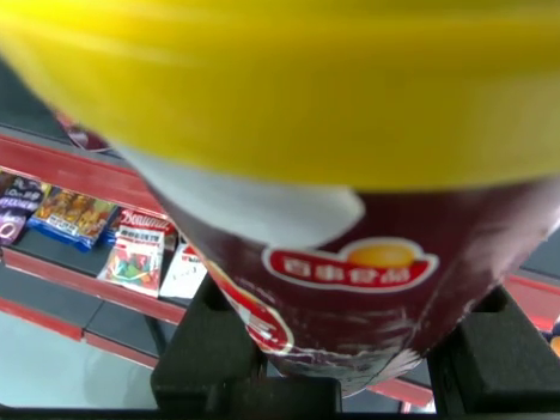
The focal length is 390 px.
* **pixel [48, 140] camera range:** 39 centimetres
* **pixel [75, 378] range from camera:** 112 centimetres
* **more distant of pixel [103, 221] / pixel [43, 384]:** pixel [43, 384]
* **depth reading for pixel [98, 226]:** 80 centimetres
